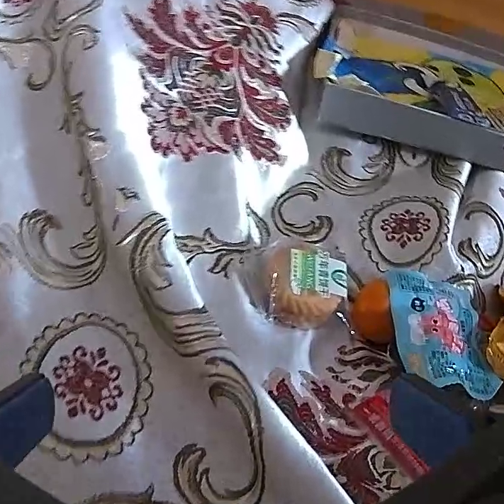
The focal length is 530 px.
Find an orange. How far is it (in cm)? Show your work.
Position in the image: (369, 316)
Edges: (367, 283), (373, 342)
Size in pixels = √((373 − 367)² + (342 − 283)²) = 59 px
Real size ≈ 3.6 cm
Depth = focal length × real size ÷ size in pixels = 530 × 3.6 ÷ 59 = 32.3 cm
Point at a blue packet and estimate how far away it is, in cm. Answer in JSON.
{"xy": [432, 316], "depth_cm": 28.8}
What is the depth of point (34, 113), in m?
0.33
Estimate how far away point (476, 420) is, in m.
0.09
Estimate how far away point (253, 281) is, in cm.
30.6
